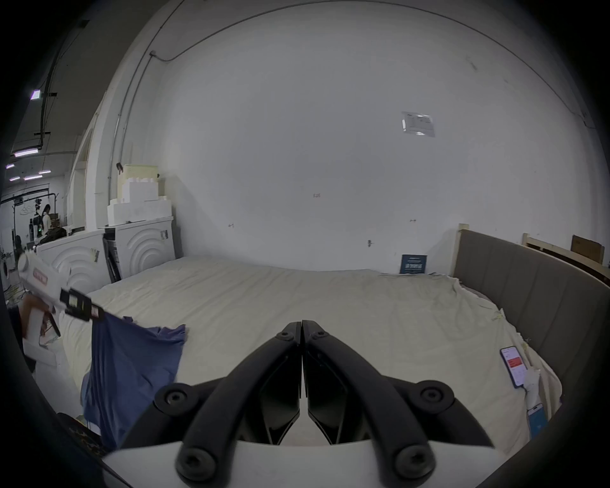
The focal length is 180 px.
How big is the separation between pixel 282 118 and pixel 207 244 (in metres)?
1.140

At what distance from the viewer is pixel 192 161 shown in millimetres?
1272

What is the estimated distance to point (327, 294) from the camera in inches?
30.93

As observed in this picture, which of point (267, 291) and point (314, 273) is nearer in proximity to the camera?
point (267, 291)

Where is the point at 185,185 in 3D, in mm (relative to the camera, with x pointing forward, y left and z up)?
(1334, 1073, 526)

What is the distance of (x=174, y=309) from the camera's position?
22.86 inches

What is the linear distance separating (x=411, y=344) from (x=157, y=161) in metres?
2.468

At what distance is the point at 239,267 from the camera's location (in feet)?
3.710

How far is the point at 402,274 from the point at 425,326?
60.7cm

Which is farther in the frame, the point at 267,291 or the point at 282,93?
the point at 282,93

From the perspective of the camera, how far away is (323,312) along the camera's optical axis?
641 mm

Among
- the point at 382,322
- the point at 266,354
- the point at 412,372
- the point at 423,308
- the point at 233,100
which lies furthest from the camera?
the point at 233,100

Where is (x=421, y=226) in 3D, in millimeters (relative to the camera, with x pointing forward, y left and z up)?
(969, -719, 114)

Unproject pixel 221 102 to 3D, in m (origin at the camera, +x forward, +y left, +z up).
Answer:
(1.105, 0.701, 1.195)

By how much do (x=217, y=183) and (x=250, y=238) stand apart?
51.8 centimetres

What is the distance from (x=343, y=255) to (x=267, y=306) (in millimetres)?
615

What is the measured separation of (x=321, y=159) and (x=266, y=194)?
43.1 centimetres

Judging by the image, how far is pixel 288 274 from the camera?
3.435ft

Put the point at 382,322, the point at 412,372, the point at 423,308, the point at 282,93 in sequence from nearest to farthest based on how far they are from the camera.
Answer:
1. the point at 412,372
2. the point at 382,322
3. the point at 423,308
4. the point at 282,93

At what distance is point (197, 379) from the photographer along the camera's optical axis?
309mm

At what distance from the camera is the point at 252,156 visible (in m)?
1.138

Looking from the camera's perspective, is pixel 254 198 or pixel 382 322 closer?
pixel 382 322

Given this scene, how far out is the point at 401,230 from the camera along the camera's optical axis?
1.007 m
